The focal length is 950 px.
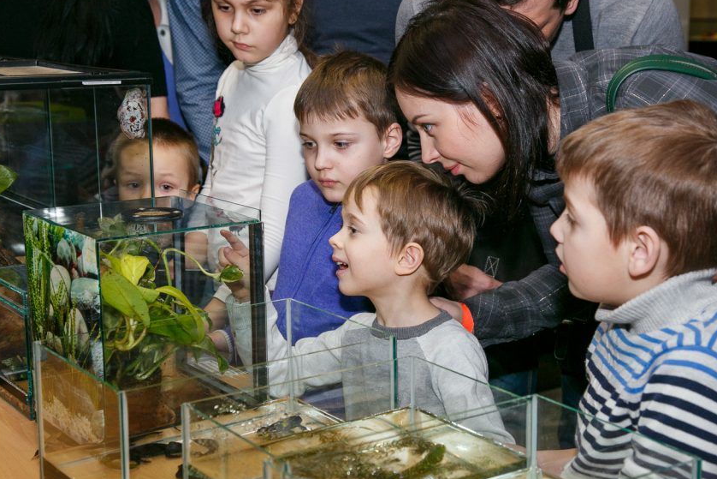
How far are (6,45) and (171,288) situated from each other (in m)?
1.78

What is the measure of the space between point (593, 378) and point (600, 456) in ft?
1.15

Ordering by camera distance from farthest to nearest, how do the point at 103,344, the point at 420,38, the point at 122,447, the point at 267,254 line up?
1. the point at 267,254
2. the point at 420,38
3. the point at 103,344
4. the point at 122,447

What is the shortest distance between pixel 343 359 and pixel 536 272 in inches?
30.7

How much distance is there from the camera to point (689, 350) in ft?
3.90

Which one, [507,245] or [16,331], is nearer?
[16,331]

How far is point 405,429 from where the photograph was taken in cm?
112

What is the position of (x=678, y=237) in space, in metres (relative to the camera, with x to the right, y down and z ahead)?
(0.42, 0.00, 1.24)

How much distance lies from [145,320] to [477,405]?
0.56 metres

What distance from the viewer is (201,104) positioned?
2.95 meters

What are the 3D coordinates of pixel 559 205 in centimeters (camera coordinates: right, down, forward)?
(38, -7, 182)

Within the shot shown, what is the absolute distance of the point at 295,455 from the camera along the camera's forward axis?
3.26 feet

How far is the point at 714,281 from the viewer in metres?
1.43

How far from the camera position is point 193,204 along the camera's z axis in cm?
166

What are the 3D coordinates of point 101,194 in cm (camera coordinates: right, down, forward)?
(-51, -9, 190)

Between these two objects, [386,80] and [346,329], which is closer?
[346,329]

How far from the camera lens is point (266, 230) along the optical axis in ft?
7.31

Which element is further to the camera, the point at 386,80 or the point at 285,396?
the point at 386,80

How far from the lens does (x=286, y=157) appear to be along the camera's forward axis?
2.32m

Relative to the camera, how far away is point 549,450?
3.56ft

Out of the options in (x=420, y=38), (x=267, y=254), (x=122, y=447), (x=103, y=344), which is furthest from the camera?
(x=267, y=254)

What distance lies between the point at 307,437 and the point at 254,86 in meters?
1.57

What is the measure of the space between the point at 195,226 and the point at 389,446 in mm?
597
